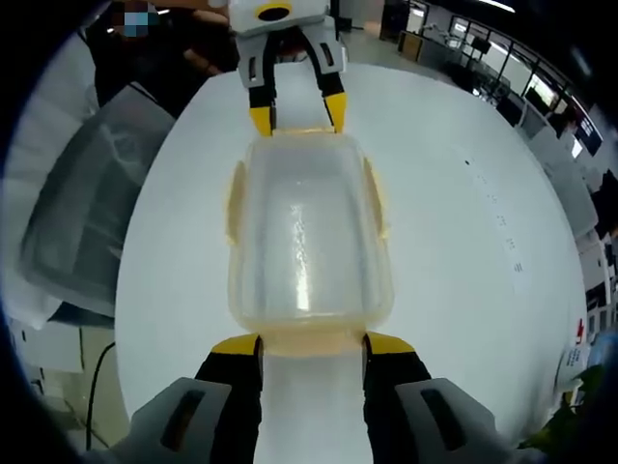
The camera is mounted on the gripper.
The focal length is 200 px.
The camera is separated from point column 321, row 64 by 0.140 m.
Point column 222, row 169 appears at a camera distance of 0.260 m.
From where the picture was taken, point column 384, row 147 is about 0.280 m away.
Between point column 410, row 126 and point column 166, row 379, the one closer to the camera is point column 166, row 379.
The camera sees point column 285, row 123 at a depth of 0.302 m.
